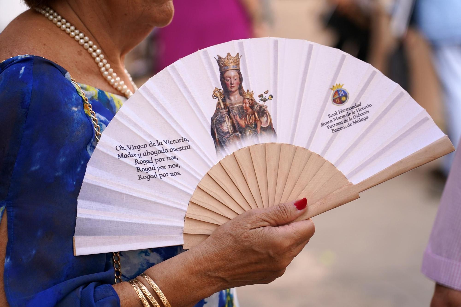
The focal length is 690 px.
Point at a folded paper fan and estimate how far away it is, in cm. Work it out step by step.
Pixel: (245, 143)
Opposite edges: (82, 187), (411, 98)
Apparent span = √((411 − 82)² + (187 − 98)²) = 341 px
Real span ≈ 38.3 cm
Distance = focal length × real span ÷ apparent span = 690 × 38.3 ÷ 341 = 77.5 cm
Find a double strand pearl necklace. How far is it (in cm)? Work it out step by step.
Pixel: (90, 51)
Opposite edges: (45, 6), (132, 94)
Apparent span = √((132 − 45)² + (94 − 6)²) = 124 px
Real span ≈ 14.8 cm
Distance = focal length × real span ÷ apparent span = 690 × 14.8 ÷ 124 = 82.4 cm
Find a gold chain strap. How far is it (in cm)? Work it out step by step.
Pixel: (98, 136)
Opposite edges: (74, 80), (120, 281)
Apparent span = √((120 − 74)² + (281 − 80)²) = 206 px
Real span ≈ 23.0 cm
Distance = focal length × real span ÷ apparent span = 690 × 23.0 ÷ 206 = 77.0 cm
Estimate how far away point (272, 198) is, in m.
0.78
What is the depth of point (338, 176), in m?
0.78
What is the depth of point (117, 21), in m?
0.83
